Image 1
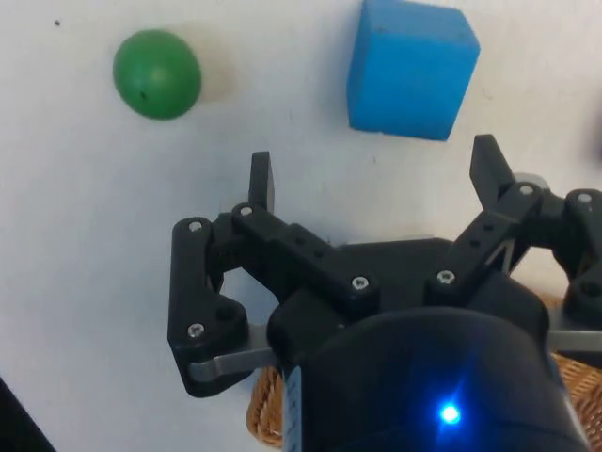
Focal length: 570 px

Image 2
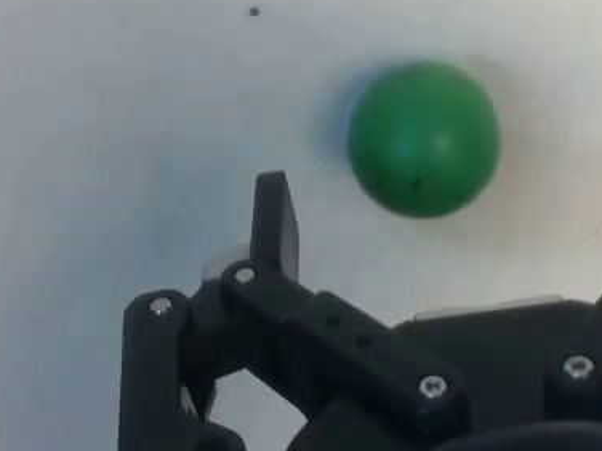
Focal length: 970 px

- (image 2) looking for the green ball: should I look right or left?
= right
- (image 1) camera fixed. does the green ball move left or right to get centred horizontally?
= right
